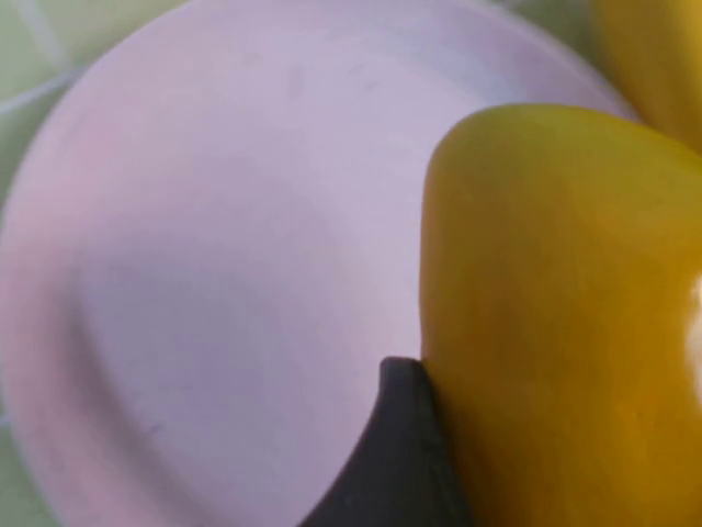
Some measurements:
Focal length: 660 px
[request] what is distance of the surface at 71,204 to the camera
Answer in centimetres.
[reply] 18.6
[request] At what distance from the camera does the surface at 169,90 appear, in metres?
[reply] 0.190
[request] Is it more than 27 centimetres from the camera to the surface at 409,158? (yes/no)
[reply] no
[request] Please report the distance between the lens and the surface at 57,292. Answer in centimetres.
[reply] 18.5
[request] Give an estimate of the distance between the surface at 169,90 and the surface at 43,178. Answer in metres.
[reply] 0.042
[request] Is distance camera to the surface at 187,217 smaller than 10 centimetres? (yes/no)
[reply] no
